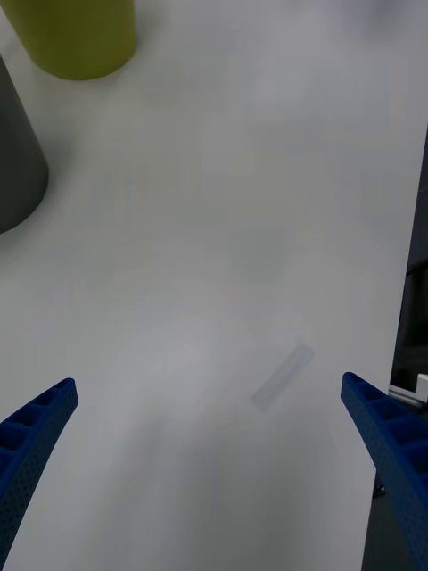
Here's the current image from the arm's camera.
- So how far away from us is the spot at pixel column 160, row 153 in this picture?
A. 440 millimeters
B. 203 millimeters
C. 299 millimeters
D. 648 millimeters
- A.
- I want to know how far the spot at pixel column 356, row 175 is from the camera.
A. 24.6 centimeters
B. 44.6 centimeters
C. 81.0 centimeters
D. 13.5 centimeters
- B.
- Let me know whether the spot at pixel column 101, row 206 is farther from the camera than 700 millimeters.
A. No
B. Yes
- A.
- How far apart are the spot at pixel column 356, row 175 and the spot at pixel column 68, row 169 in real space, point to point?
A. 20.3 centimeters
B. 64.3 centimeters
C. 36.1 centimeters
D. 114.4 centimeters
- C.
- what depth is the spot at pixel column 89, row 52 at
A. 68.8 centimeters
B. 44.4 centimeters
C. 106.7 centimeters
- B.
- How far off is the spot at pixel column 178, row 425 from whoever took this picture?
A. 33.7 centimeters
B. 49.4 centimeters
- A.
